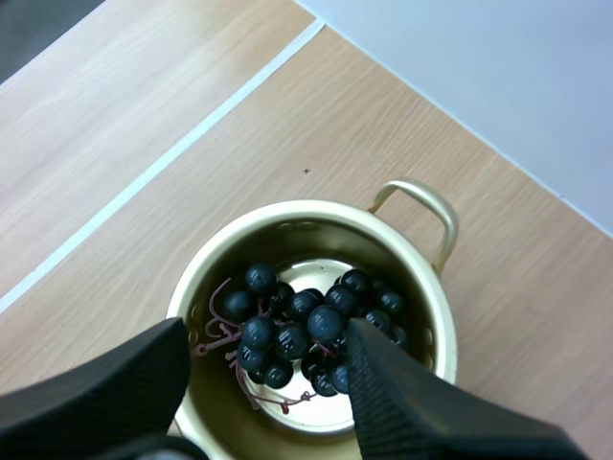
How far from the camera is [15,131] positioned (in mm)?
379

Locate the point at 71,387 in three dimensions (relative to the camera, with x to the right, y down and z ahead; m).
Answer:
(-0.048, 0.031, 0.075)

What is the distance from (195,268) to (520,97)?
0.927ft

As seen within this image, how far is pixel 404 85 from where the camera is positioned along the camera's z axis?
32.0 cm

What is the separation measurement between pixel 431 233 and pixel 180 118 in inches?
9.86

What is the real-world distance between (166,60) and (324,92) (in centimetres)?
17.1

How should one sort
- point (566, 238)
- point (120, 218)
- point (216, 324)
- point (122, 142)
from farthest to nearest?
point (122, 142) > point (120, 218) > point (566, 238) > point (216, 324)

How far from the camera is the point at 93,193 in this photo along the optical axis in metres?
0.342

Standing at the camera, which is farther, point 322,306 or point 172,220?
point 172,220

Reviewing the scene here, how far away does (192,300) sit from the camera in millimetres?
226

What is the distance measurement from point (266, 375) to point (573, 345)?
20.3 cm

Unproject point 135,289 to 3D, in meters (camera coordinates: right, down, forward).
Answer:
(-0.144, 0.047, 0.308)

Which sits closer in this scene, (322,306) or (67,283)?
(322,306)

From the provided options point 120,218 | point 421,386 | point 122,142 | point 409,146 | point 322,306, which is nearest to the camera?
point 421,386

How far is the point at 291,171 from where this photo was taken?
31.6 centimetres

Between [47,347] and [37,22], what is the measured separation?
138.5 cm

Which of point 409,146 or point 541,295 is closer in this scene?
point 541,295

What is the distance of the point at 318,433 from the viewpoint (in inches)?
9.72

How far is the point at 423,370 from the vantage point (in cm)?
8.5

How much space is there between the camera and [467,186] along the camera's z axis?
0.940 ft

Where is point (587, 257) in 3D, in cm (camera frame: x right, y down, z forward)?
(19.6, 1.7, 25.8)

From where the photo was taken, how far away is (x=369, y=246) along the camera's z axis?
0.231 meters

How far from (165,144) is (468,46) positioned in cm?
28.5
